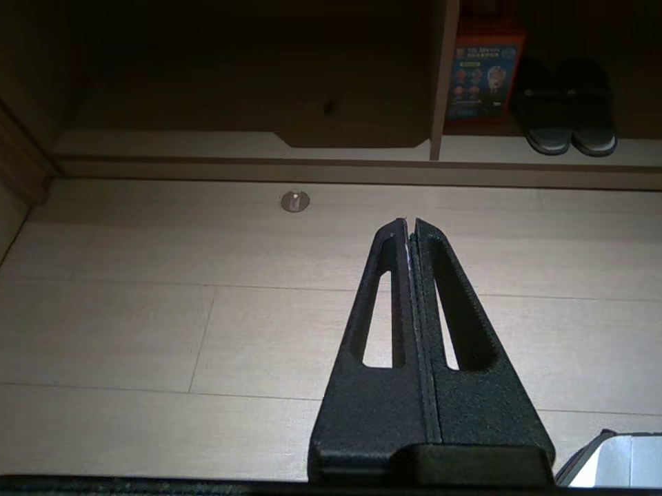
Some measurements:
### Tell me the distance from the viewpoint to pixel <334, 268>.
85.3 centimetres.

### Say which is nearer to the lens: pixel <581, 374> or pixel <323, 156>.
Pixel <581, 374>.

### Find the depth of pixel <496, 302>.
77.6 centimetres.

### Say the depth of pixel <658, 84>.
92.9 centimetres.

